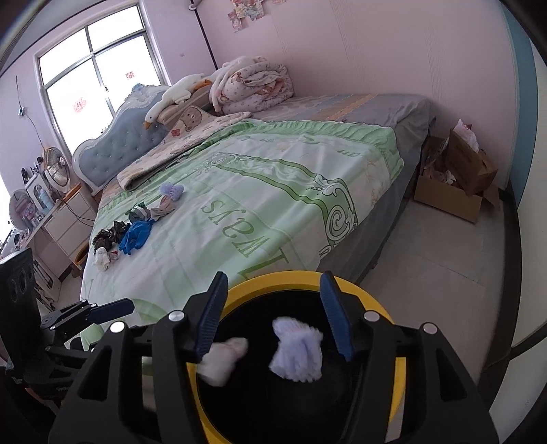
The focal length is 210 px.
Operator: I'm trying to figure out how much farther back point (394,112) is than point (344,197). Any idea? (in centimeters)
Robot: Approx. 28.9 centimetres
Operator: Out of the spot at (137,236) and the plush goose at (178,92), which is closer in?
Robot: The spot at (137,236)
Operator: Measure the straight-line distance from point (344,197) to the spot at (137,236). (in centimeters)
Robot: Approx. 50.4 centimetres
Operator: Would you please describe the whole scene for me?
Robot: This is a bedroom with a large bed covered by a white and green sheet, with folded bedding and a white plush toy near the headboard and a few small crumpled items on one side. In front of the bed is a round, dark container with a yellow rim holding a couple of pale, crumpled items, with black gripper fingers above it. A bright window is on the left, and an open cardboard box sits on the grey floor to the right.
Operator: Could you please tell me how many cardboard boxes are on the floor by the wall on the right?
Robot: There is one open cardboard box there.
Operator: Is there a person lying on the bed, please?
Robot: No, nobody is lying there.
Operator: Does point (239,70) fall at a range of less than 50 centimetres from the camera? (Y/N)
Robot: N
